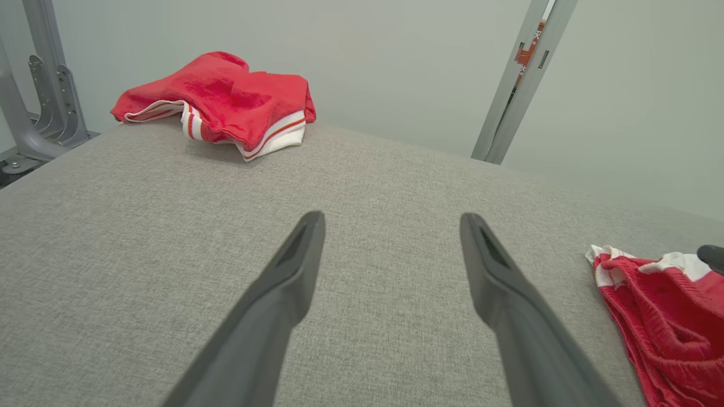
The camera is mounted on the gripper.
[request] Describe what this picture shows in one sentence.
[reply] Two grey gripper fingers reach over a grey textured surface with crumpled red and white cloth items lying on it, in front of a pale wall.
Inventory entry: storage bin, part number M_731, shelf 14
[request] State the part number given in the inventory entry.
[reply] M_731
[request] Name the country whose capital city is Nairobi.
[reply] Nairobi is the capital of Kenya.
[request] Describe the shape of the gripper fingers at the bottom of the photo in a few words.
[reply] Long and narrow with rounded tips
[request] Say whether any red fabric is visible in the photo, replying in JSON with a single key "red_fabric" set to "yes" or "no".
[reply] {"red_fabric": "yes"}
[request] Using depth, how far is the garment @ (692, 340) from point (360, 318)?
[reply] Point (360, 318) lies at a distance from the garment @ (692, 340) of about 21.1 cm.
